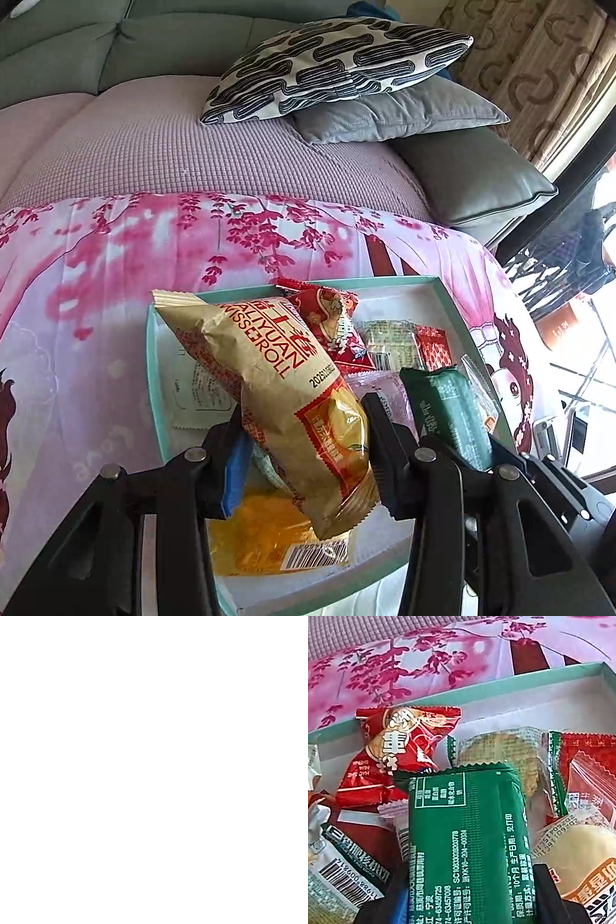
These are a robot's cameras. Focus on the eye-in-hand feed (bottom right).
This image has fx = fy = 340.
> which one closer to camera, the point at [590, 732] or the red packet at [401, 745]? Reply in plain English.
The red packet at [401, 745], it seems.
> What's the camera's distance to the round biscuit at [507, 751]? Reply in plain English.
Estimated at 20.9 centimeters.
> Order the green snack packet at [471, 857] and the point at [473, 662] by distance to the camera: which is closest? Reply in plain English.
The green snack packet at [471, 857].
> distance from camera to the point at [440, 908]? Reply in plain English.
9.7 centimeters or so.
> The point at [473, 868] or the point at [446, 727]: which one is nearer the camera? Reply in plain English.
It's the point at [473, 868].
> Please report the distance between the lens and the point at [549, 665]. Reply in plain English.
About 28.3 centimeters from the camera.
